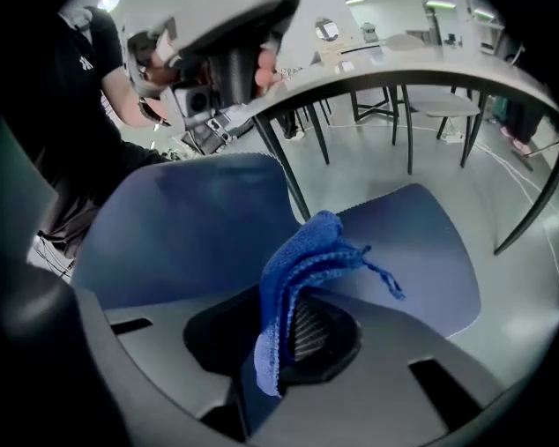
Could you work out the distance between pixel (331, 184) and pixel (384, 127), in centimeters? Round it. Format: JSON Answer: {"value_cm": 89}
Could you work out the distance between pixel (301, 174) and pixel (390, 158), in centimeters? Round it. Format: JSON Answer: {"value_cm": 77}
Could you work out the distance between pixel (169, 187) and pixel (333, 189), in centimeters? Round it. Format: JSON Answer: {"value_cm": 98}
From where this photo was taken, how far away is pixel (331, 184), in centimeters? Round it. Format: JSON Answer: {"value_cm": 97}
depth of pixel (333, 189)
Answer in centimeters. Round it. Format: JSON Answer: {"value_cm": 94}
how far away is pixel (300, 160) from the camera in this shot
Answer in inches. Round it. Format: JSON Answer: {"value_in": 51}
